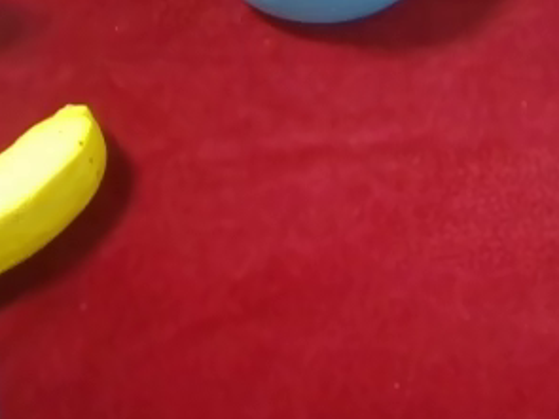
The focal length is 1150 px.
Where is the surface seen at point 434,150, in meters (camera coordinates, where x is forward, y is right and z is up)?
(0.479, 0.065, 0.024)

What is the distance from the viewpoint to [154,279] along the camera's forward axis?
454mm

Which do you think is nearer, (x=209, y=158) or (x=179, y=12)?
(x=209, y=158)

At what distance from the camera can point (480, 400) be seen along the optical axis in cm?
40.8

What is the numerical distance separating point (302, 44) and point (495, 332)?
0.565ft

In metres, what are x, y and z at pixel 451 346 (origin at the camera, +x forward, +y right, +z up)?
(0.422, 0.063, -0.050)

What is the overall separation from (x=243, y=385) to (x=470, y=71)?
178 millimetres

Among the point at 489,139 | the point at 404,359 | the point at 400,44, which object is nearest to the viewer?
the point at 404,359

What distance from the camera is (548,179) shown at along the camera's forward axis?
46.4 centimetres

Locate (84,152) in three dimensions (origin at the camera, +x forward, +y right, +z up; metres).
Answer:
(0.467, -0.077, 0.023)

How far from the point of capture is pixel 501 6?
529 millimetres

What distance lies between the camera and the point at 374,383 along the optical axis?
41.7 centimetres

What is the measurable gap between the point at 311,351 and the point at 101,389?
0.076 m

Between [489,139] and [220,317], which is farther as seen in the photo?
[489,139]

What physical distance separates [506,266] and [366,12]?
14.9 cm

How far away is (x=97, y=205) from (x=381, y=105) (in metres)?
0.126

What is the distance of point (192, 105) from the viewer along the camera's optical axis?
509 mm

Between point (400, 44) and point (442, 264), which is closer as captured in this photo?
point (442, 264)

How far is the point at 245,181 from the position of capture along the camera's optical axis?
1.574ft

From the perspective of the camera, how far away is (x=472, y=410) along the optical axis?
406 millimetres

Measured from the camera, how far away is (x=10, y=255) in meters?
0.451

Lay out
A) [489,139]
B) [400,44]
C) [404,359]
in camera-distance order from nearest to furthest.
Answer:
1. [404,359]
2. [489,139]
3. [400,44]

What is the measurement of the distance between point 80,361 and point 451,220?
0.150 metres
